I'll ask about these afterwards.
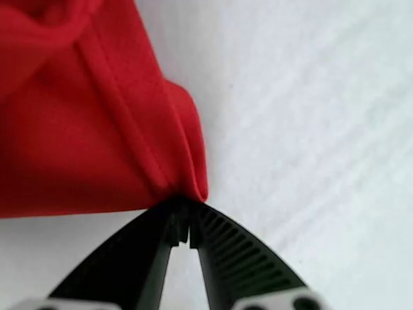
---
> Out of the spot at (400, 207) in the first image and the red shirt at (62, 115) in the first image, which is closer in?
The red shirt at (62, 115) in the first image
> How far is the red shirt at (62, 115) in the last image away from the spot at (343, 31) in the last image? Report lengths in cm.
12.5 cm
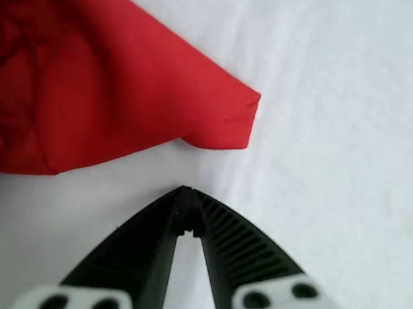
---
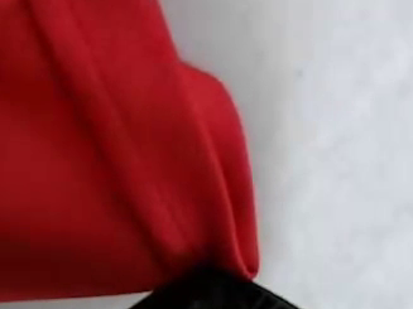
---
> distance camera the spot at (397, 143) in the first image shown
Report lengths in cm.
18.3 cm
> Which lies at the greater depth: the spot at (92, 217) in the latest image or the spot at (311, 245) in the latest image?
The spot at (311, 245) in the latest image
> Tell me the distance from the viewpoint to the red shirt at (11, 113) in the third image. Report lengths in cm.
12.5 cm
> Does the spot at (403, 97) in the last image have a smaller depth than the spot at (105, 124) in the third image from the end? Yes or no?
No
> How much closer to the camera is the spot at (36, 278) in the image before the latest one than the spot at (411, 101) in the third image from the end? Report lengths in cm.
2.5 cm
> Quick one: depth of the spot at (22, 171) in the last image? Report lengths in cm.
12.6 cm
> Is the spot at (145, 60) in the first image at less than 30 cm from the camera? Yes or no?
Yes
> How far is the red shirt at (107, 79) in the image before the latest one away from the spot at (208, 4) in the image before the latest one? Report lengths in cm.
4.7 cm
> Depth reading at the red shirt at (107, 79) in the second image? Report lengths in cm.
11.5 cm
